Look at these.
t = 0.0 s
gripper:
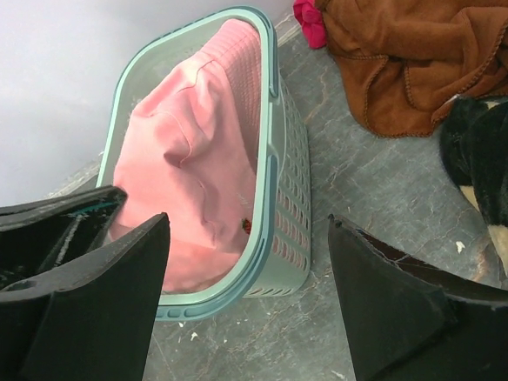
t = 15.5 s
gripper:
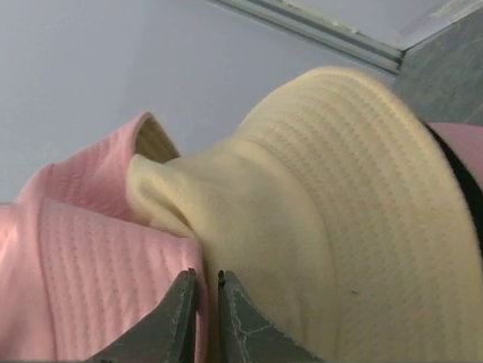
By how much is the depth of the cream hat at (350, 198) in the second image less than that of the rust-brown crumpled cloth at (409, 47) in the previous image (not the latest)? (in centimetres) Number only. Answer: 19.6
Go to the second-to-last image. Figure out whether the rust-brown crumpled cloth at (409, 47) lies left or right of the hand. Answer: right
